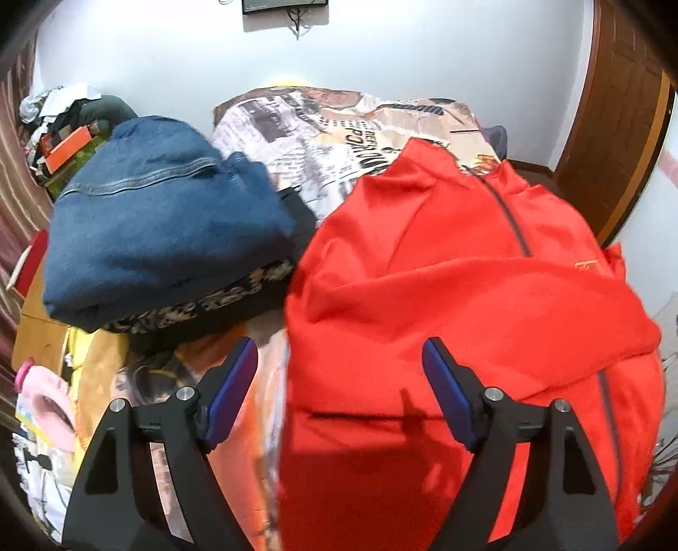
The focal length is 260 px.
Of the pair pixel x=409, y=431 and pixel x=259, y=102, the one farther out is pixel x=259, y=102.
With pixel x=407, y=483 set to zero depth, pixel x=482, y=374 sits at 47 mm.
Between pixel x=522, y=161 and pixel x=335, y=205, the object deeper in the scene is pixel x=522, y=161.
